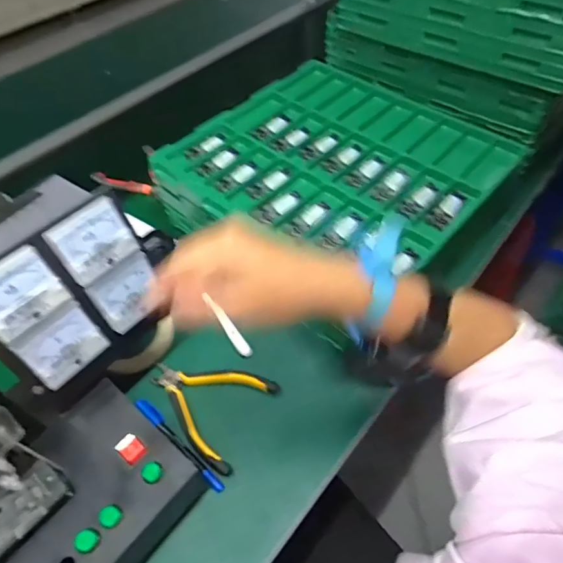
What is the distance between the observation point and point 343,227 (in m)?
0.530

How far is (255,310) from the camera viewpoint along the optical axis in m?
0.289

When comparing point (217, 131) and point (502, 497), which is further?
point (217, 131)

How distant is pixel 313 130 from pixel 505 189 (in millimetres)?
304

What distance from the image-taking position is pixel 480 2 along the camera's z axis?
58.5 cm

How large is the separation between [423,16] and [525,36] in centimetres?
15.2

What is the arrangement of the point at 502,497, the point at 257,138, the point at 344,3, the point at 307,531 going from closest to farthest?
the point at 502,497 < the point at 307,531 < the point at 257,138 < the point at 344,3

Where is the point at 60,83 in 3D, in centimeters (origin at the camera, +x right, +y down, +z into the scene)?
(-63.2, -56.7, 121.0)

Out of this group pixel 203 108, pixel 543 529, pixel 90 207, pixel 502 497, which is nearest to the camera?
pixel 543 529

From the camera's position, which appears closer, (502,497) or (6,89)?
(502,497)

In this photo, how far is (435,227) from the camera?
21.05 inches

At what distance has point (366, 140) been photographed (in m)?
0.622

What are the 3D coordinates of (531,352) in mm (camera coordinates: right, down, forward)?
(204, 58, 350)

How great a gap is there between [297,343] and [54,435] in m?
0.280

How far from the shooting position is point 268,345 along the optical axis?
0.549m

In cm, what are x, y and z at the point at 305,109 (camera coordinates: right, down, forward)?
(3.9, -28.5, 70.2)

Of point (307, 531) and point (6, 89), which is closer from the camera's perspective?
point (307, 531)

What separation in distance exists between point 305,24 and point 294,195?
0.966 meters

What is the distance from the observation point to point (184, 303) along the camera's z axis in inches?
11.18

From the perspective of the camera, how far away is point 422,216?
0.536m

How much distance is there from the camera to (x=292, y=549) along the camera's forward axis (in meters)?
0.526

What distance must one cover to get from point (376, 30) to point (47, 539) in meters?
0.808

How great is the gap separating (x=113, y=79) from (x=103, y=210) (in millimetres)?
1080
